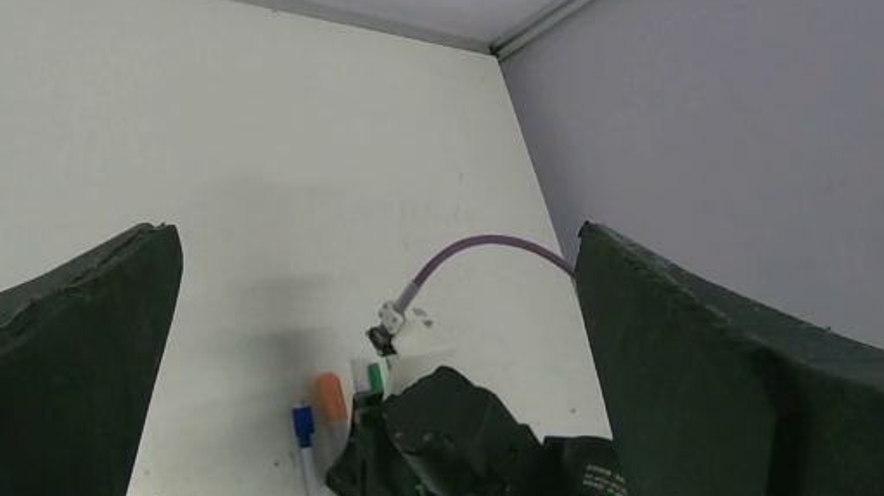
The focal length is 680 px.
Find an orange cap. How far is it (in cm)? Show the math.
Pixel: (329, 387)
Edges: (324, 373), (336, 424)
Size in the image = √((336 − 324)² + (424 − 373)²) = 52 px
Physical size ≈ 4.5 cm
Depth = focal length × physical size / size in the image = 680 × 4.5 / 52 = 58.8 cm
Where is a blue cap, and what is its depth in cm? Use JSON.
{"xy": [301, 413], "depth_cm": 58.5}
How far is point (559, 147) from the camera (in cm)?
100.1
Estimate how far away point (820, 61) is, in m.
0.75
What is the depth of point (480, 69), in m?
1.00
